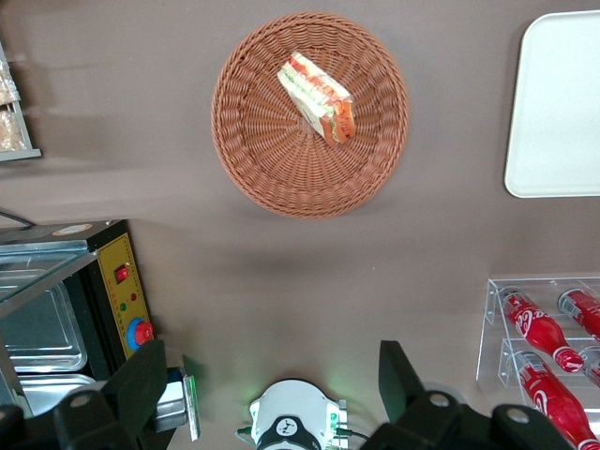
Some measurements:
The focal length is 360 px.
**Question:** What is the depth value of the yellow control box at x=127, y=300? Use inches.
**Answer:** approximately 25.0 inches

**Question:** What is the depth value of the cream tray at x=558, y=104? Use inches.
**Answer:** approximately 21.6 inches

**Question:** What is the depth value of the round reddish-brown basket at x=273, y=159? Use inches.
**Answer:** approximately 23.5 inches

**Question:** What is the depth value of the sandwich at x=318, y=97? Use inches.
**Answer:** approximately 18.3 inches

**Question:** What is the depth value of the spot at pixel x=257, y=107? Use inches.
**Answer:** approximately 22.7 inches

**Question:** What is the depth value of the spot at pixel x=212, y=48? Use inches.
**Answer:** approximately 22.2 inches

